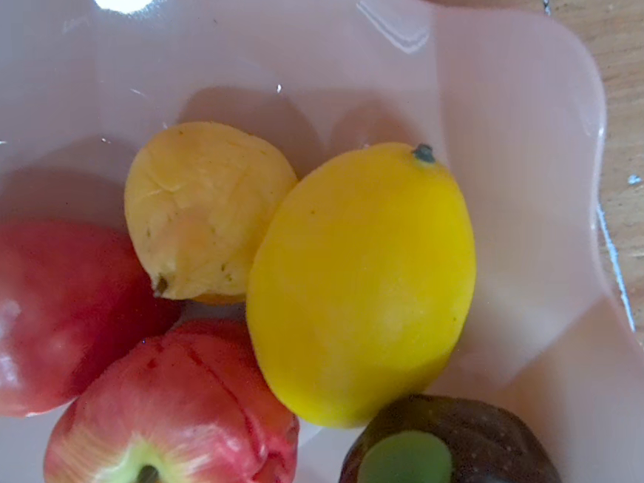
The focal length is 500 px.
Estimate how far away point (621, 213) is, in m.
0.183
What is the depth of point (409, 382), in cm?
12.6
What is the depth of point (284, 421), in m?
0.145
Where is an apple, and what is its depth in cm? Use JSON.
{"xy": [169, 455], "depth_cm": 13.1}
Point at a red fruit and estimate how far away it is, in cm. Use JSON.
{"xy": [24, 316], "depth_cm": 14.4}
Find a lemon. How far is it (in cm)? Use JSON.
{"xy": [361, 285], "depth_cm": 12.1}
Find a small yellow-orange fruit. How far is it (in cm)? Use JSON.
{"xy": [208, 208], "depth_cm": 14.3}
